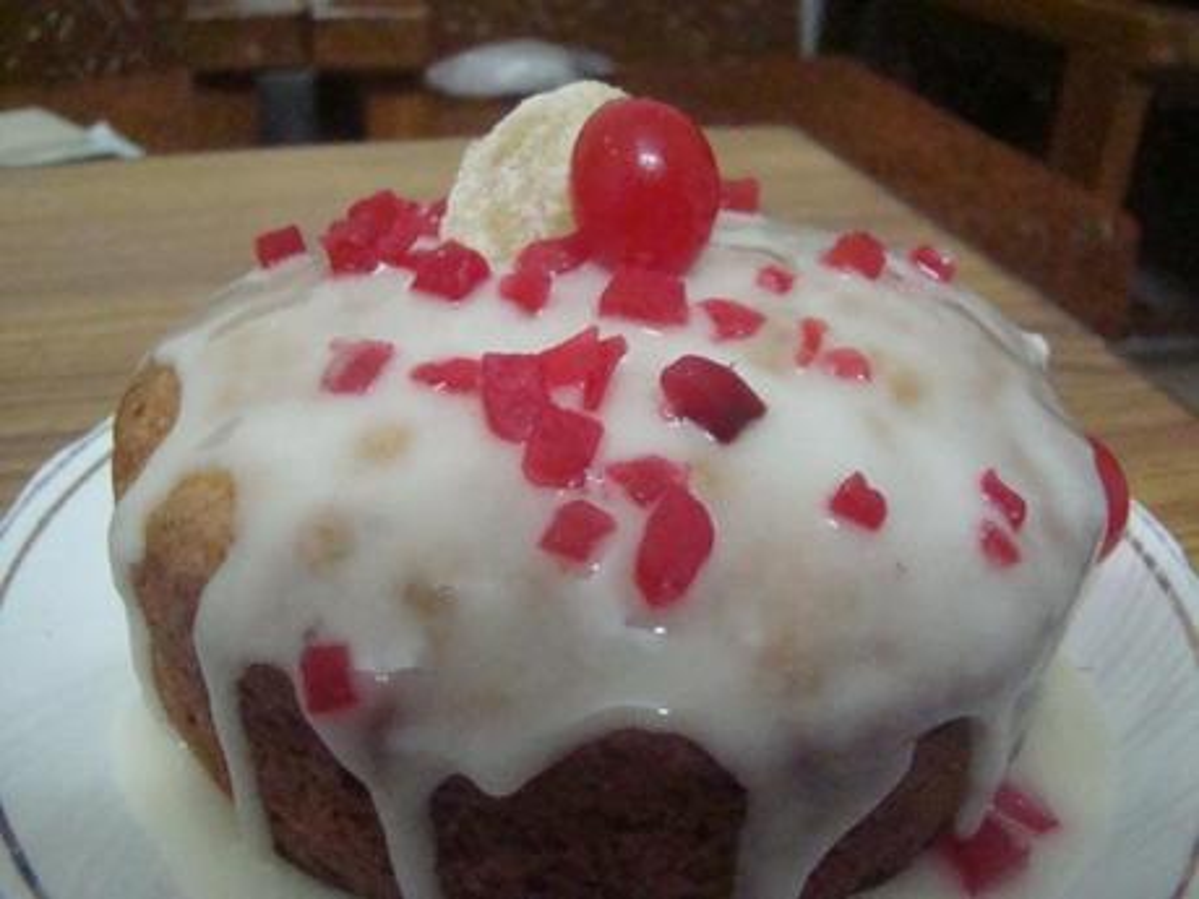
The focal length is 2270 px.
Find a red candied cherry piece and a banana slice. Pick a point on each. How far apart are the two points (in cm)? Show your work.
Red candied cherry piece: at (645, 186), depth ≈ 32.0 cm
Banana slice: at (522, 173), depth ≈ 33.7 cm
Offset across the image ≈ 1.8 cm
Depth offset = 33.7 - 32.0 = 1.7 cm
Straight-line distance = sqrt(offset across the image^2 + depth offset^2) = sqrt(1.8^2 + 1.7^2) = 2.5 cm
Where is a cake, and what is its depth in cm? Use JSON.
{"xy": [598, 530], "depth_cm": 29.0}
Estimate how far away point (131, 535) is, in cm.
31.7
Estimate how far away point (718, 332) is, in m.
0.318
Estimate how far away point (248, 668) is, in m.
0.301
